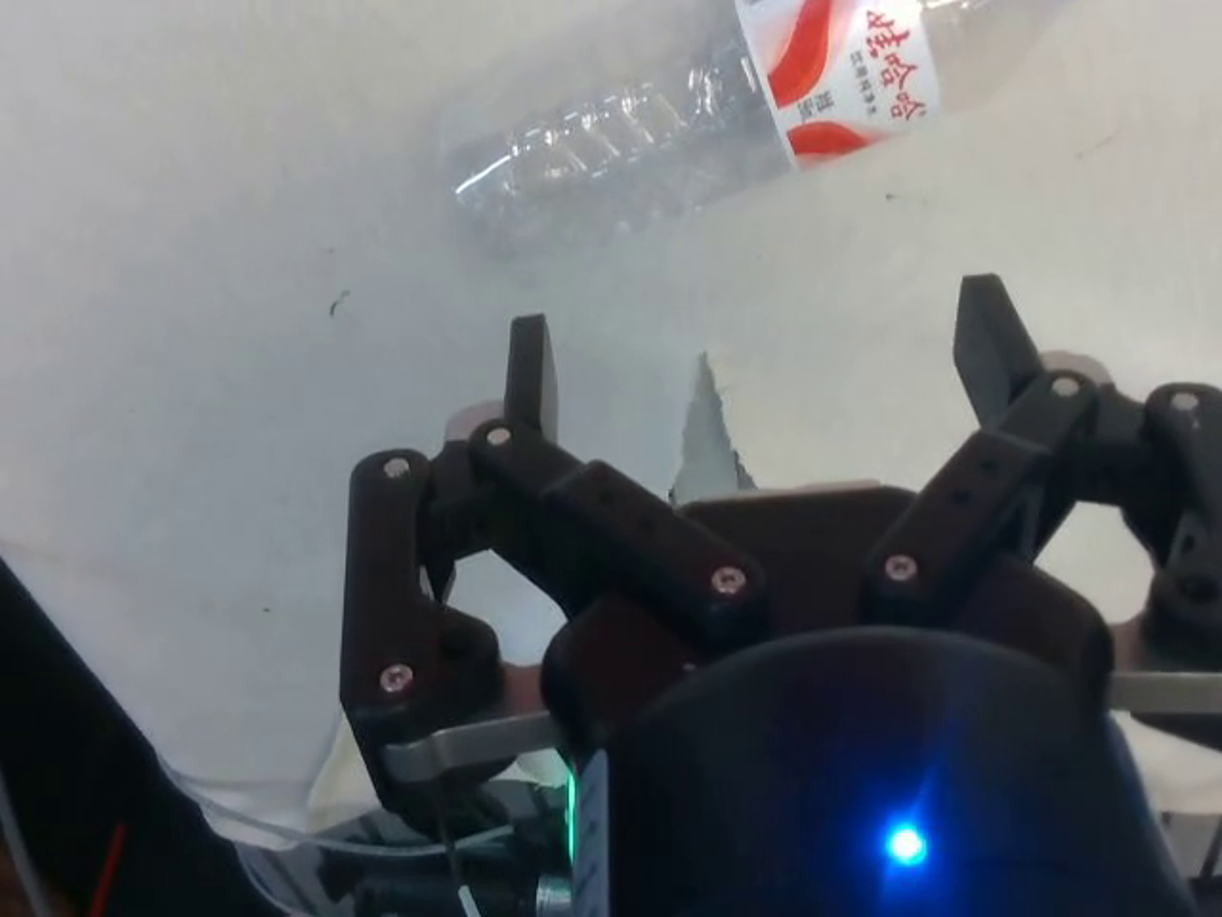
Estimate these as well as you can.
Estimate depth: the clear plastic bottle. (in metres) 0.372 metres
